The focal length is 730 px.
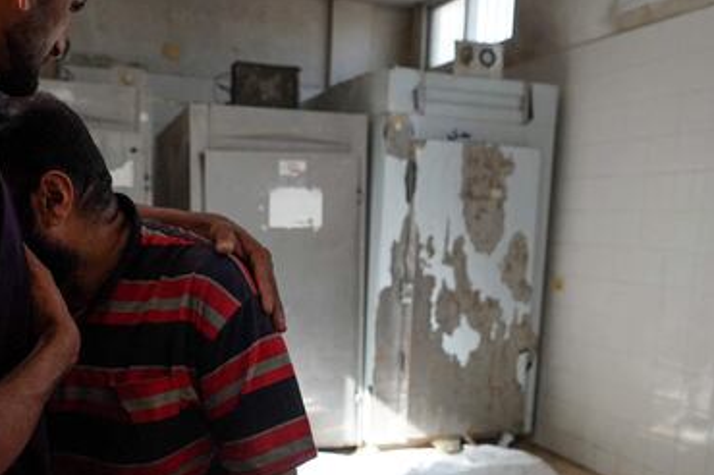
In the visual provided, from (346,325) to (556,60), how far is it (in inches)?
78.3

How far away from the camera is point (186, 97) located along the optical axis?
5.60 meters

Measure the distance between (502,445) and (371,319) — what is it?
1.07 meters

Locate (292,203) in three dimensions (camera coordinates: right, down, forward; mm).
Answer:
(-334, -165, 3815)

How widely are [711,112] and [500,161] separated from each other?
107cm

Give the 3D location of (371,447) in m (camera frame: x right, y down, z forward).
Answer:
(0.08, 1.16, 3.93)

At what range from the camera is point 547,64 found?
4.44 meters

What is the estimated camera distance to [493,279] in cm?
407

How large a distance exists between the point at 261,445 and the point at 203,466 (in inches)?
4.2

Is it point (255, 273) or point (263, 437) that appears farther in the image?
point (255, 273)

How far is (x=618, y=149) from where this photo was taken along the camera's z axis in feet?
12.7

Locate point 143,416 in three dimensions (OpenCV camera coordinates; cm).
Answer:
(-27, 23, 91)

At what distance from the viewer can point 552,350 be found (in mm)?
4253

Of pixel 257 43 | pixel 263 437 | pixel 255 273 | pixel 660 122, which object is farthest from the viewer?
pixel 257 43

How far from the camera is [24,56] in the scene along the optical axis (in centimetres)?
81

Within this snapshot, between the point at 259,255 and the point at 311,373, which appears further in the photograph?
the point at 311,373

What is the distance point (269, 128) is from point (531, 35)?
187cm

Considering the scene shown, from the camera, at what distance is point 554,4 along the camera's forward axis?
4.42 m

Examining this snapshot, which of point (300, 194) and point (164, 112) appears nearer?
point (300, 194)

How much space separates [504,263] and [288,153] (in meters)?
1.35

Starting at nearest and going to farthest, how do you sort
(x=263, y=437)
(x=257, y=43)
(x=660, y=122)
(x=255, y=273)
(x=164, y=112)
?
(x=263, y=437) < (x=255, y=273) < (x=660, y=122) < (x=164, y=112) < (x=257, y=43)

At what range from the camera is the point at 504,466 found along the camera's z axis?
142 inches

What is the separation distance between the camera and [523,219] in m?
4.10
